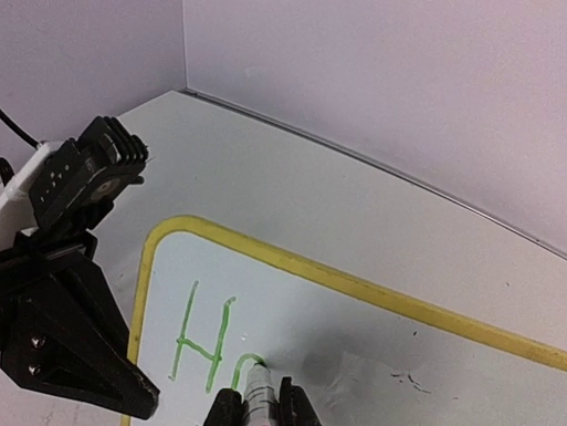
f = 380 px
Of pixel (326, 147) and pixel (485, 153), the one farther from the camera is pixel (326, 147).
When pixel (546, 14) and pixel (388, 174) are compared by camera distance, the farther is pixel (388, 174).
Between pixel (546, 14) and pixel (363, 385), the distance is 17.9 inches.
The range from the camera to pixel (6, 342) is 5.7 inches.
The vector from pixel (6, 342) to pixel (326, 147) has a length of 19.5 inches.
